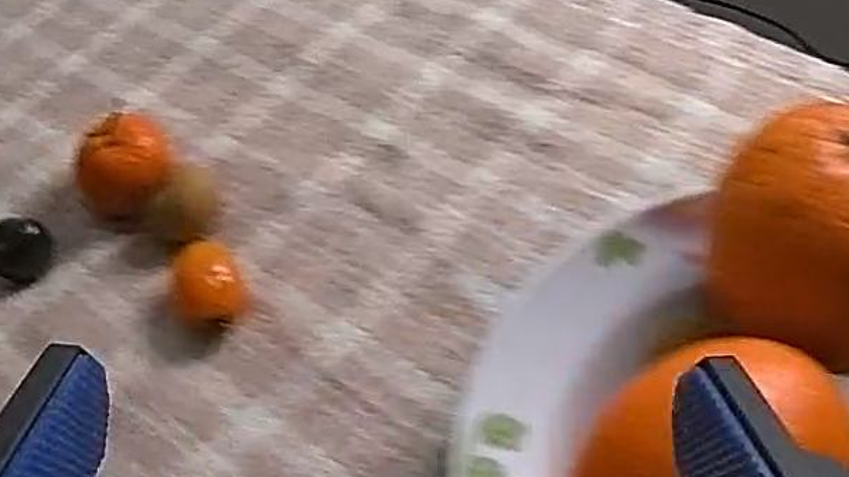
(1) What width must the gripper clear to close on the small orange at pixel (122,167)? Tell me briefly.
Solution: To fit around the small orange at pixel (122,167), the fingers should spread 3.9 cm.
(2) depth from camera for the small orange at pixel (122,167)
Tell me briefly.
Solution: The distance from the camera to the small orange at pixel (122,167) is 30.0 cm.
